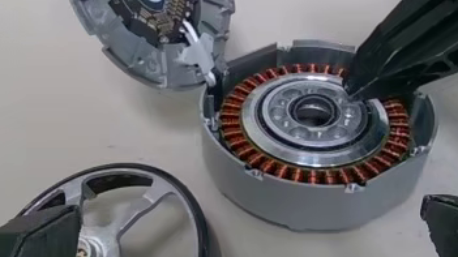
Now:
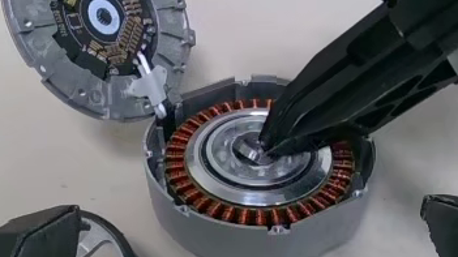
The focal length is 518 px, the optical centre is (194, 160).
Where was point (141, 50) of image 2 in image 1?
[186, 17]
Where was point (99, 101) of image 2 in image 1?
[155, 69]
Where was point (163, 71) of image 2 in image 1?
[209, 38]
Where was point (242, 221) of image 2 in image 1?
[312, 181]
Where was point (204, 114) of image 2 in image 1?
[250, 81]
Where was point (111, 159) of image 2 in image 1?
[157, 131]
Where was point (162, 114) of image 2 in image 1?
[212, 82]
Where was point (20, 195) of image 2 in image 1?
[70, 170]
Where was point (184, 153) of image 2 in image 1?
[240, 119]
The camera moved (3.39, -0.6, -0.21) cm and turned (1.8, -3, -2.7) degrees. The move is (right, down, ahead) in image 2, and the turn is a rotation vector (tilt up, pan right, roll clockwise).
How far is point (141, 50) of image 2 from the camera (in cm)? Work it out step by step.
Same point in image 1: (186, 17)
Lens distortion: small
Corrected for the turn = (186, 17) rotated by (-1.8, 3, 2.7) degrees = (219, 35)
Disparity in x = 219 - 141 = 78 px
Pixels from centre = 219 - 194 = 25 px
Depth = (focal length * move right - pixels from centre * move ahead) / disparity = (518 * 3.39 - 25 * (-0.21)) / 78 = (1756.02 - (-5.25)) / 78 = 1761.27 / 78 = 22.6 cm
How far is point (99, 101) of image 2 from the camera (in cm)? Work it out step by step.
Same point in image 1: (155, 69)
Lens distortion: small
Corrected for the turn = (155, 69) rotated by (-1.8, 3, 2.7) degrees = (186, 85)
Disparity in x = 186 - 99 = 87 px
Pixels from centre = 186 - 194 = -8 px
Depth = (focal length * move right - pixels from centre * move ahead) / disparity = (518 * 3.39 - (-8) * (-0.21)) / 87 = (1756.02 - 1.68) / 87 = 1754.34 / 87 = 20.2 cm
